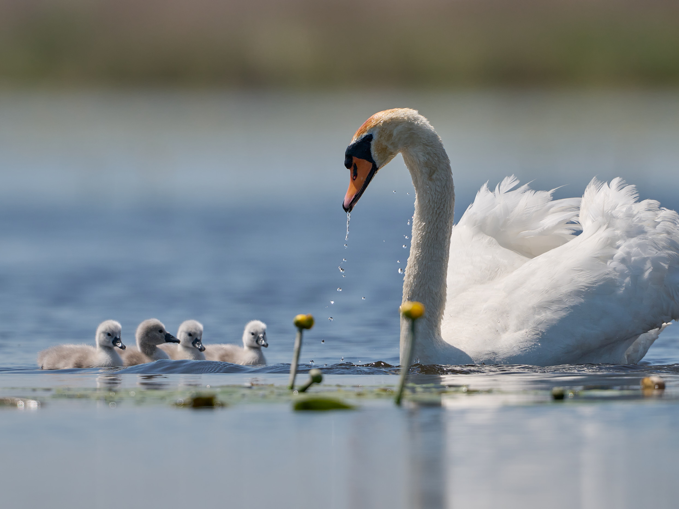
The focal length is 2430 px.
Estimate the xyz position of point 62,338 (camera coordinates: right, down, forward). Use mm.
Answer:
(-2590, 785, 22765)

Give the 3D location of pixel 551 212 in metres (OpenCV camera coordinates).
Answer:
(1.85, -0.37, 21.26)

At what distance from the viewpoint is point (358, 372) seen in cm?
1767

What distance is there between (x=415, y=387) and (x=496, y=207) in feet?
22.2

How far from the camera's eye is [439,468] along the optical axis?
1040 cm

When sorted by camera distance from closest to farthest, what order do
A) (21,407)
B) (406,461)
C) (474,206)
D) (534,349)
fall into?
(406,461)
(21,407)
(534,349)
(474,206)

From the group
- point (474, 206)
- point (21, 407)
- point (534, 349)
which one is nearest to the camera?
point (21, 407)

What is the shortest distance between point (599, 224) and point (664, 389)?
4.50m

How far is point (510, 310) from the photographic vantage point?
17.8 m

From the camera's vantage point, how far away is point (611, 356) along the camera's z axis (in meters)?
18.3

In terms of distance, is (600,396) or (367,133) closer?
(600,396)

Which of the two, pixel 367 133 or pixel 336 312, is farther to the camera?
pixel 336 312

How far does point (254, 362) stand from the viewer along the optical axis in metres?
19.7

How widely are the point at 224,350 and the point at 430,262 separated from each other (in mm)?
2658

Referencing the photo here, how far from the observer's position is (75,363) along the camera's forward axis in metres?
18.9

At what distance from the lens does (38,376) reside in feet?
56.7

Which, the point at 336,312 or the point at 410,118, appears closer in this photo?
the point at 410,118

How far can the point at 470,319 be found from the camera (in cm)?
1848

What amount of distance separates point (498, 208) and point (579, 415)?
8986mm

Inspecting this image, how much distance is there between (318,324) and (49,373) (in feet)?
21.4

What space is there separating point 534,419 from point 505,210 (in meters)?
9.12

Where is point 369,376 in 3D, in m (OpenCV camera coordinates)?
(0.21, 0.86, 17.05)

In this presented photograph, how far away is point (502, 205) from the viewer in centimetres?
2154
